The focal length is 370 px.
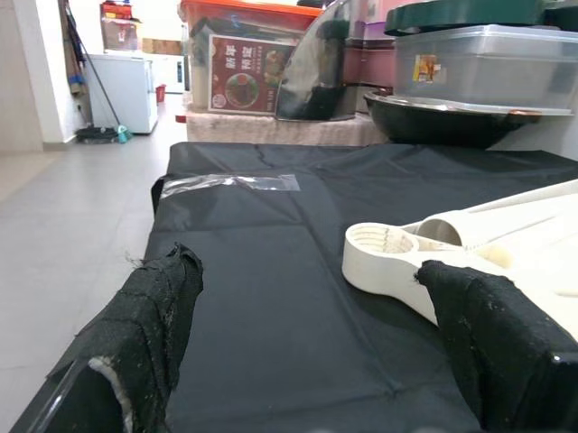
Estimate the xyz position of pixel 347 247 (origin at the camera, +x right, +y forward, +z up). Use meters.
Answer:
(0.043, 0.293, -0.027)

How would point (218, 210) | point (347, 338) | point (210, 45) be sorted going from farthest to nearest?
1. point (210, 45)
2. point (218, 210)
3. point (347, 338)

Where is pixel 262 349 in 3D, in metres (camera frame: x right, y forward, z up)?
(-0.019, 0.223, -0.083)

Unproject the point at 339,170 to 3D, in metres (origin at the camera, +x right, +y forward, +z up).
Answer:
(0.071, 0.568, 0.068)

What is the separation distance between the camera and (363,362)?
219 mm

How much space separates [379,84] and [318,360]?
0.975m

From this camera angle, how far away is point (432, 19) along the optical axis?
2.392 feet

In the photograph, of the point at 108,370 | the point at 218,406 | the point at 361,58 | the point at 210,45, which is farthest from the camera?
the point at 361,58

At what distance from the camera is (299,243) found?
0.346 metres

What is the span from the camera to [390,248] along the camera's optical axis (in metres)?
0.302

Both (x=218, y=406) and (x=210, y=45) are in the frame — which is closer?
(x=218, y=406)

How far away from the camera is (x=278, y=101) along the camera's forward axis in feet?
3.243

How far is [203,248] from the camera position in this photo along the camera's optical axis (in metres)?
0.326

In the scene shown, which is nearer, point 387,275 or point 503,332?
point 503,332

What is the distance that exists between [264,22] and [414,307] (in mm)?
885

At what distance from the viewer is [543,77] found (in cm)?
72.6

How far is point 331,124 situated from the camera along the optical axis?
3.391 ft

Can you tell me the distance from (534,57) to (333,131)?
1.599 ft

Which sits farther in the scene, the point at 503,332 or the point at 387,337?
the point at 387,337

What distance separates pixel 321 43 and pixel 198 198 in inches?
28.67

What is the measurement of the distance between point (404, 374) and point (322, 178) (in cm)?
34.8

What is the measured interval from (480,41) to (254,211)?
56.1cm

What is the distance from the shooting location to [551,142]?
0.818 m
